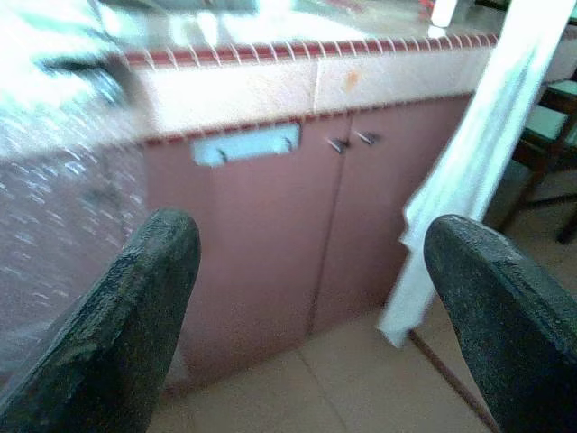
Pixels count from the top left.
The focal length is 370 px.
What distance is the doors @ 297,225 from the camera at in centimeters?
65 centimetres
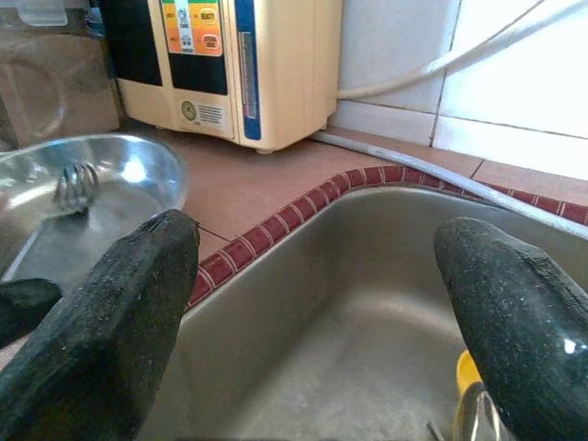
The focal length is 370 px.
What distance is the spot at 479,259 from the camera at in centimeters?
8 centimetres
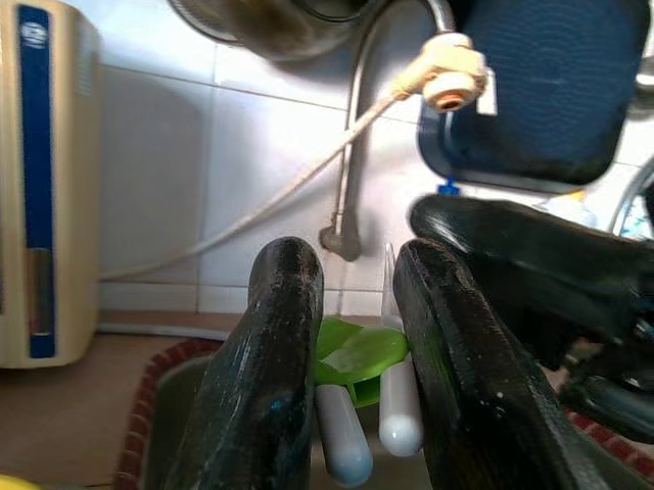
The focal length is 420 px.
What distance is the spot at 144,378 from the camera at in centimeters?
37 centimetres
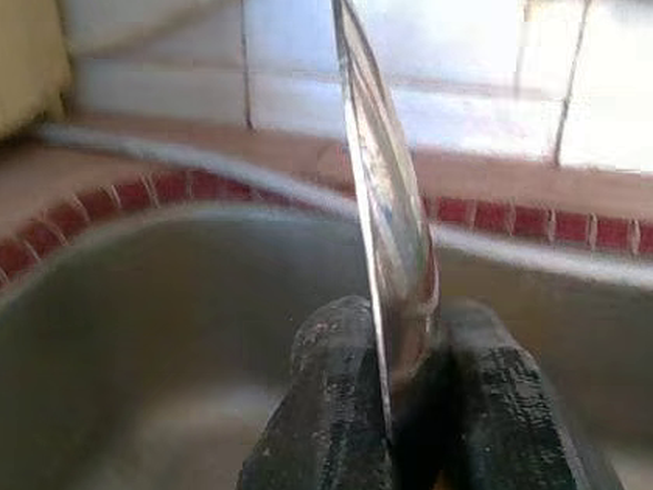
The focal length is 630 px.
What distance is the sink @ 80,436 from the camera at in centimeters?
31 centimetres
